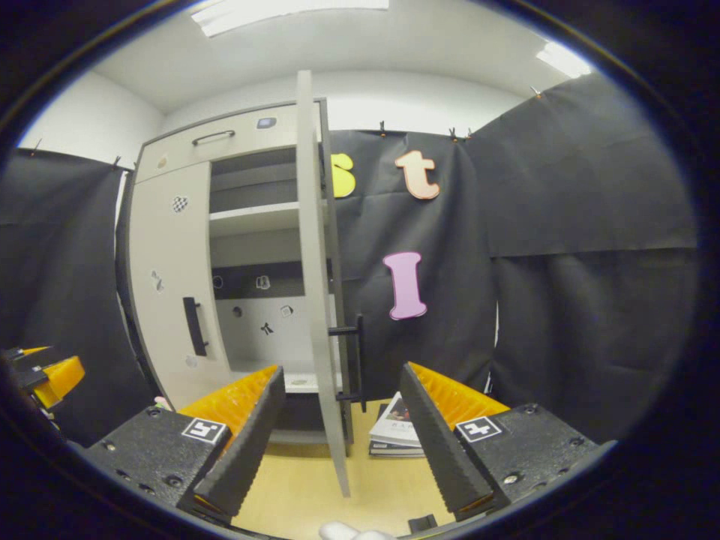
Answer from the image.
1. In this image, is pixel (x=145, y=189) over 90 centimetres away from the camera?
Nope
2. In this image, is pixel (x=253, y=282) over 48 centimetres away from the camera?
Yep
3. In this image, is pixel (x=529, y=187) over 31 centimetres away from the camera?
Yep
